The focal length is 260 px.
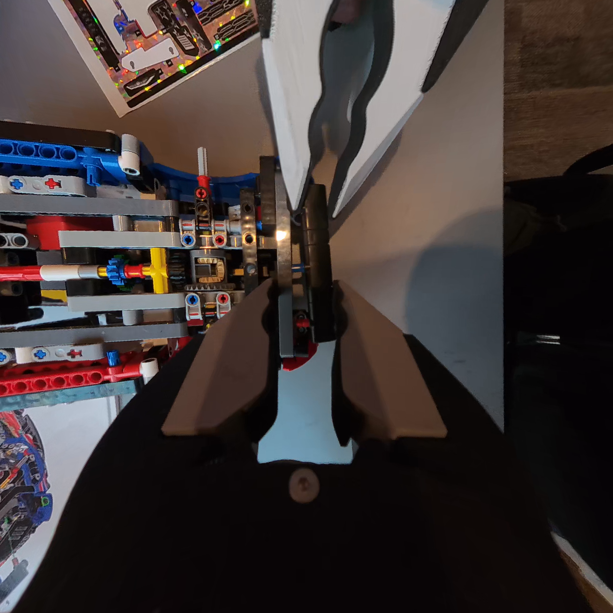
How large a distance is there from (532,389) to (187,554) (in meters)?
0.27

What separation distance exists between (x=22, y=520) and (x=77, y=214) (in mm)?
243

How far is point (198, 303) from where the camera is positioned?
0.14m

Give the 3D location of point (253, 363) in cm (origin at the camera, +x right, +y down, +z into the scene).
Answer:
(-1.7, 1.8, 8.2)

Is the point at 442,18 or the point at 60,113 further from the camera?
the point at 60,113

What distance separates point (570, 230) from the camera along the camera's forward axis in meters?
0.30

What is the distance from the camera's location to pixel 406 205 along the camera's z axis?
0.652ft

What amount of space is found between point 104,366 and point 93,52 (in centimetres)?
20.9

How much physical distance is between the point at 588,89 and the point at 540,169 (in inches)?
11.06

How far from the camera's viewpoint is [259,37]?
0.18 meters

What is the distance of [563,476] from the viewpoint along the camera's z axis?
19.4 centimetres

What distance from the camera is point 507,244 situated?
0.31 metres

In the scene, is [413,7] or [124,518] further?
[413,7]

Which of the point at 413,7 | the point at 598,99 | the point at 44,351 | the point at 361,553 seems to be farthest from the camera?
the point at 598,99

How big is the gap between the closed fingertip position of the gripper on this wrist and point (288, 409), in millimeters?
120

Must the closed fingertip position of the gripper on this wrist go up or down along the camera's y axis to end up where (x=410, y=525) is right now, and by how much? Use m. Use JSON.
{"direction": "down", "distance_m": 0.053}

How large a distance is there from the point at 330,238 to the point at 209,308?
106mm

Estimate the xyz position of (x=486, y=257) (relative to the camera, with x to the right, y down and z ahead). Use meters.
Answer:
(0.145, -0.040, 0.207)

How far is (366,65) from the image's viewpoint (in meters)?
0.18

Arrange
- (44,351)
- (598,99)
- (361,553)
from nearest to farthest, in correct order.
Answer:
(361,553) < (44,351) < (598,99)

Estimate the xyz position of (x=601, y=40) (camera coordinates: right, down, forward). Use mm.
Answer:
(945, -853, 825)

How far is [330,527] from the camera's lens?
1.76 inches

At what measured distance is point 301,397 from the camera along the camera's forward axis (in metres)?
0.21

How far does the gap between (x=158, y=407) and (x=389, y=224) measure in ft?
0.63

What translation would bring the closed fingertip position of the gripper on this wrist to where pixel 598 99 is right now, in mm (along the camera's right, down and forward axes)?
(966, -669, 697)

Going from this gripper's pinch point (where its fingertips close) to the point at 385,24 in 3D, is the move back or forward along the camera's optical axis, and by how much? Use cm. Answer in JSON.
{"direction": "back", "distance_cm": 5.3}

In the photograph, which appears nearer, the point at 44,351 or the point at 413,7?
the point at 413,7
